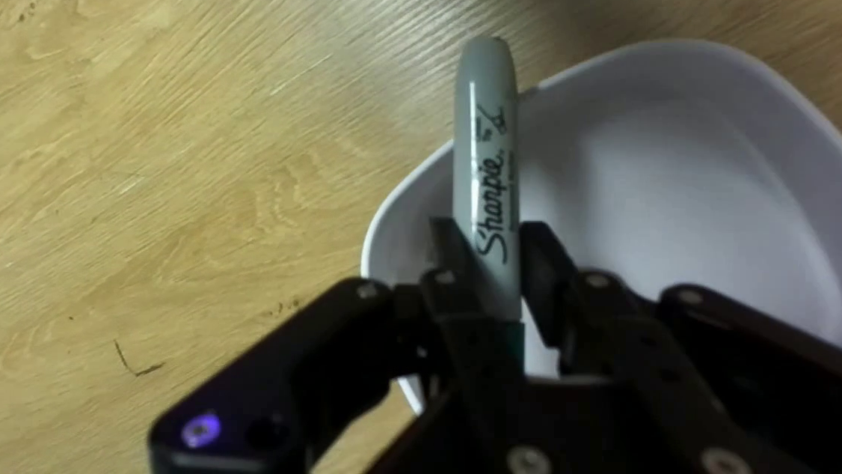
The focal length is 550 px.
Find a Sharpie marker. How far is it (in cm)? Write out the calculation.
Pixel: (485, 89)
Edges: (453, 180), (516, 179)
Apparent span = √((516 − 453)² + (180 − 179)²) = 63 px
Actual span ≈ 1.8 cm
Distance from the camera = focal length × actual span / apparent span = 550 × 1.8 / 63 = 15.7 cm
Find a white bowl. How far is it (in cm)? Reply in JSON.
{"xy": [685, 162], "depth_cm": 24.1}
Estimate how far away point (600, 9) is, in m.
0.250
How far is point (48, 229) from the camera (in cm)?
37.2
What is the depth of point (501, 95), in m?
0.166
